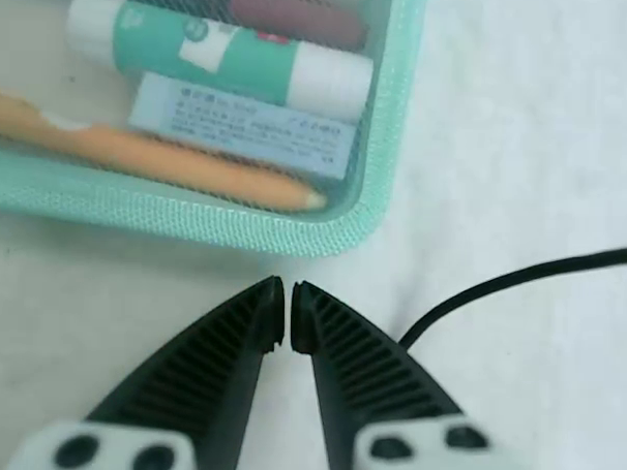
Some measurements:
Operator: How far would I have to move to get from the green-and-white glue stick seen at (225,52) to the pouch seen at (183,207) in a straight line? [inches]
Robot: 2.2 in
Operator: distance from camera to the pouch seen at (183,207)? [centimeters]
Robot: 14.2 cm
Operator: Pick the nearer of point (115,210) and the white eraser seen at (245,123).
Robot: point (115,210)
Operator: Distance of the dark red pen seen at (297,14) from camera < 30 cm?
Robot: yes
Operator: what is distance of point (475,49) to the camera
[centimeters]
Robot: 20.4 cm
